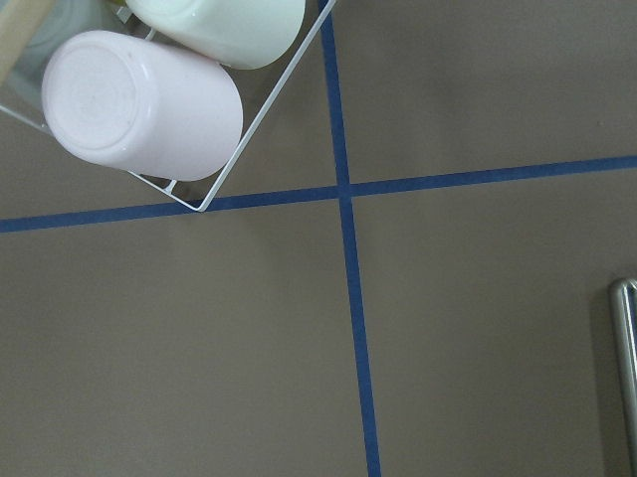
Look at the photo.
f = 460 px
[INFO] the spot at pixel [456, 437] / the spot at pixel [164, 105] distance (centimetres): 31.5
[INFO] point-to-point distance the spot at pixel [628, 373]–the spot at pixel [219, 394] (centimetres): 31.9
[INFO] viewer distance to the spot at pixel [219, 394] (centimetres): 35.8
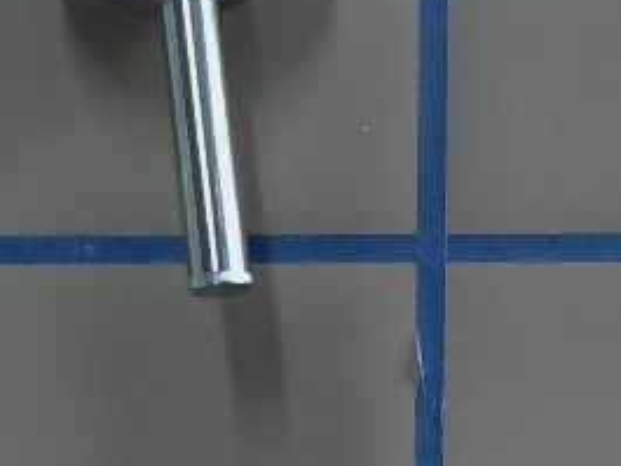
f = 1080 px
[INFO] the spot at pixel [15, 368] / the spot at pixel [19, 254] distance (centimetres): 4.0
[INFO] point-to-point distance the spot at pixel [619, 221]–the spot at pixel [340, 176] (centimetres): 9.6
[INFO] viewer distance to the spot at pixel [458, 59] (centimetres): 37.5
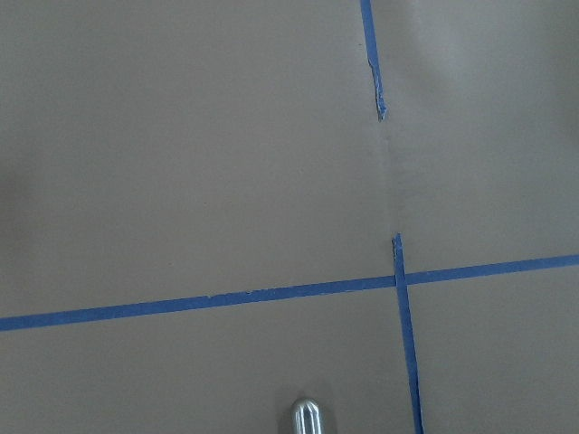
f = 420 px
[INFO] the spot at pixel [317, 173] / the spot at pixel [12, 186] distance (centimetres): 25.0
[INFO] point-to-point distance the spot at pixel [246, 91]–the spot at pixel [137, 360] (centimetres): 24.2
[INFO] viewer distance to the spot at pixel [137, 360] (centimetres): 33.2
